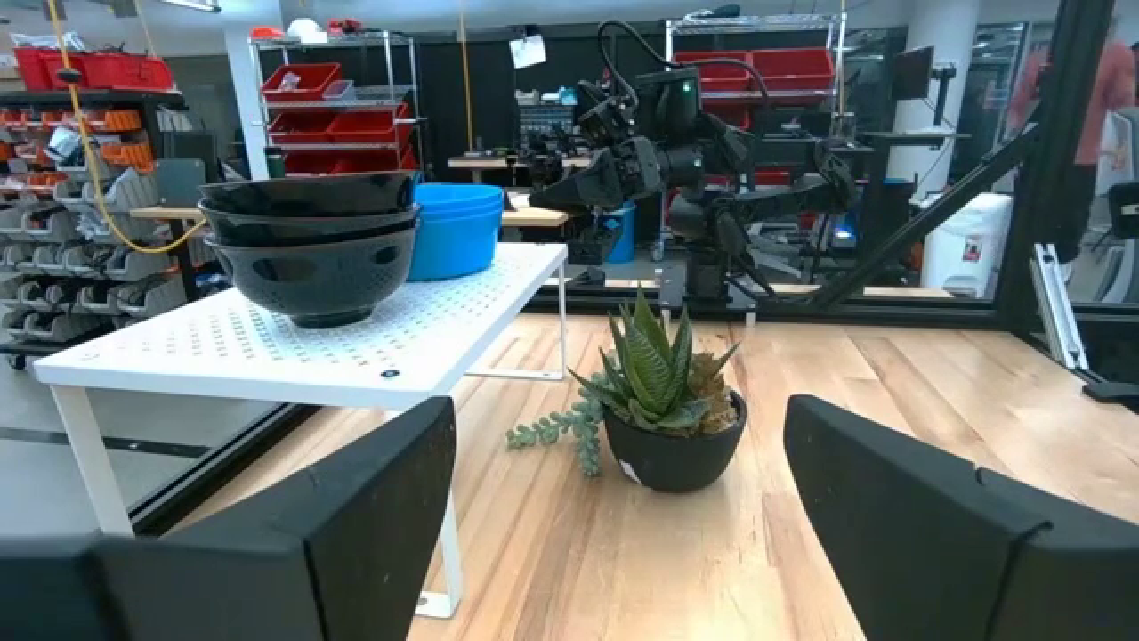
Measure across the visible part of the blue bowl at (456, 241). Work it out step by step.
Actual size ≈ 4.5 cm
Edge pixels: (450, 218), (461, 274)
Size in the image = √((461 − 450)² + (274 − 218)²) = 57 px
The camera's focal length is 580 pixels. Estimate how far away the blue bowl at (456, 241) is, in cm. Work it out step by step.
Depth = focal length × actual size ÷ size in the image = 580 × 4.5 ÷ 57 = 45.8 cm
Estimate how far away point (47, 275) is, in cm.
269.3
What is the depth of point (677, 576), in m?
0.340
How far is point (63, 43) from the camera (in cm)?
232.5
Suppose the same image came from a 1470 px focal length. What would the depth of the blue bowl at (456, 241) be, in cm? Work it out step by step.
Depth = focal length × actual size ÷ size in the image = 1470 × 4.5 ÷ 57 = 116.1 cm
